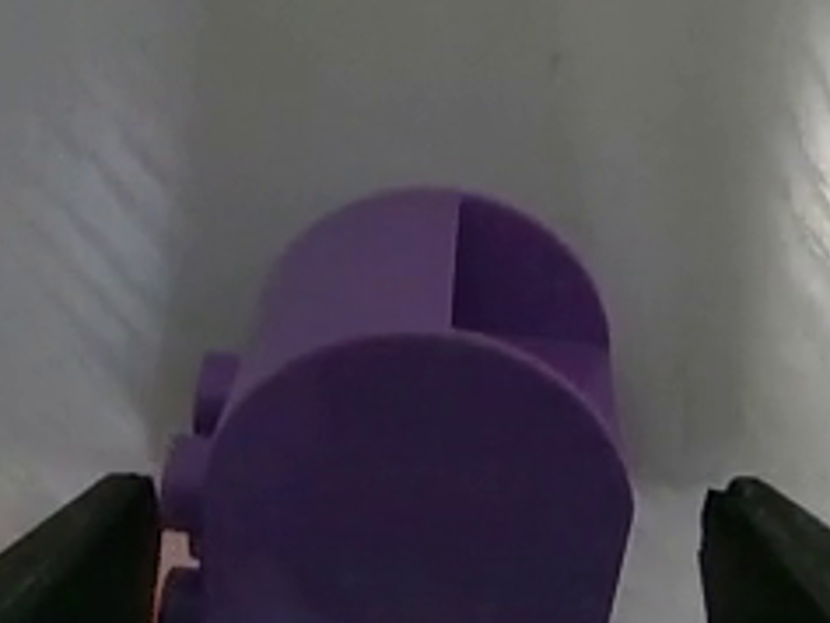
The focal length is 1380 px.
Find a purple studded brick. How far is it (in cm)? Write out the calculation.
Location: (400, 484)
Opposite edges: (169, 525), (628, 525)
Size in the image = 628 − 169 = 459 px
Actual size ≈ 4.2 cm
Depth = focal length × actual size ÷ size in the image = 1380 × 4.2 ÷ 459 = 12.6 cm
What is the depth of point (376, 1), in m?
0.132
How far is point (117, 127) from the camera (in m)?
0.138
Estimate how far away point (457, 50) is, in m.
0.134
